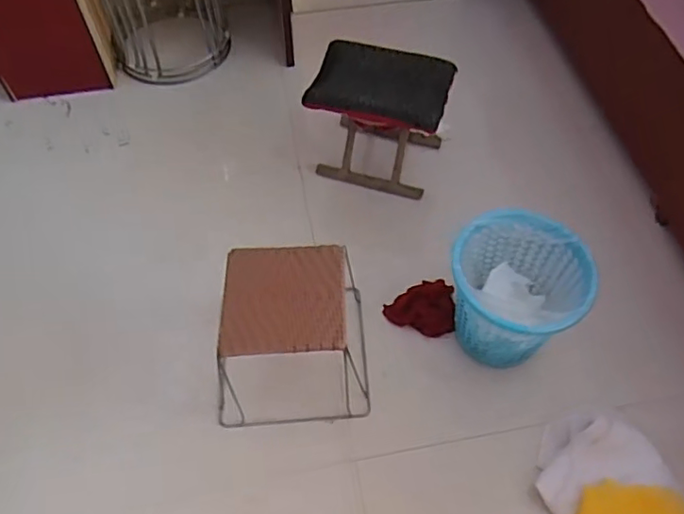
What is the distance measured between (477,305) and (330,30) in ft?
4.197

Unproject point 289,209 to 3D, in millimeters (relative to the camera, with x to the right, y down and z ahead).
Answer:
(-134, -122, 1526)

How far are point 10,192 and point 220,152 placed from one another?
0.547 m

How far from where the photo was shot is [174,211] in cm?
150.9

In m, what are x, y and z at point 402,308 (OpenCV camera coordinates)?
(0.136, 0.116, 1.326)

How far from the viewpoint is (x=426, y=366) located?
1293 mm

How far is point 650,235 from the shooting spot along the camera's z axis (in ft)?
4.714

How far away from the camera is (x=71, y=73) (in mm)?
1726

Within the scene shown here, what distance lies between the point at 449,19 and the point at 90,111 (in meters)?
1.229

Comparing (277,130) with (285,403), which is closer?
(285,403)

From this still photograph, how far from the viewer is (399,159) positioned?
4.987ft

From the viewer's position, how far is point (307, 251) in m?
1.143

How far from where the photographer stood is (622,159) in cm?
157.1

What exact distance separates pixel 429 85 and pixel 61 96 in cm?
112.0

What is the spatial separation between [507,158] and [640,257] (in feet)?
2.160

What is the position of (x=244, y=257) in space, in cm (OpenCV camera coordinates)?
(-18.6, 0.1, 114.9)

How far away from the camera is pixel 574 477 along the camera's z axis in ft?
3.579

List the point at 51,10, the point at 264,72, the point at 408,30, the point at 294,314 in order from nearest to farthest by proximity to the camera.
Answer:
the point at 294,314 → the point at 51,10 → the point at 264,72 → the point at 408,30

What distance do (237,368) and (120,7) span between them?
1.136 metres

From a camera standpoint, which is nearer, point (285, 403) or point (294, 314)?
point (294, 314)

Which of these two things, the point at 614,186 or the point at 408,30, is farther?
the point at 408,30

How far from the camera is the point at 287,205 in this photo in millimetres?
1534

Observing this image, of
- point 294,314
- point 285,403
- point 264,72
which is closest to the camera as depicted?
point 294,314
